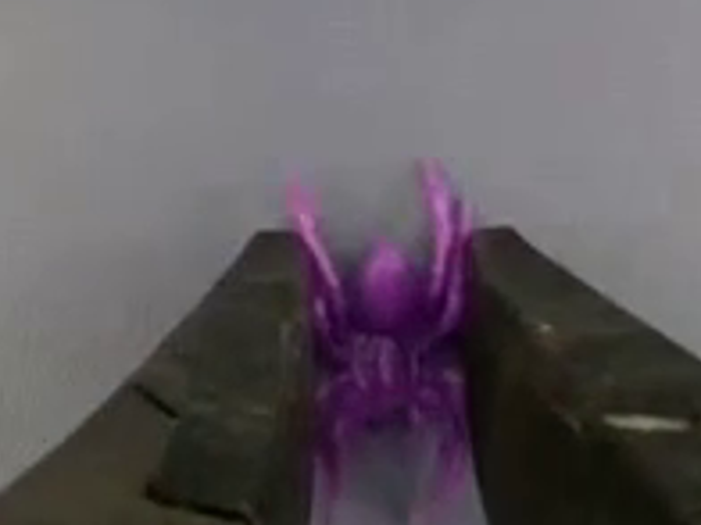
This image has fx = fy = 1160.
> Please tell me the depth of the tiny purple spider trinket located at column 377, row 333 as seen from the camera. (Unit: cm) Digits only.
10.1
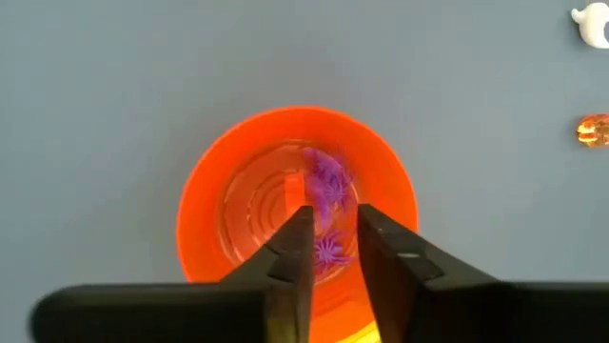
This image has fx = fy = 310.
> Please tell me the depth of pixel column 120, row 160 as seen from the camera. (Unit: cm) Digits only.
17.7
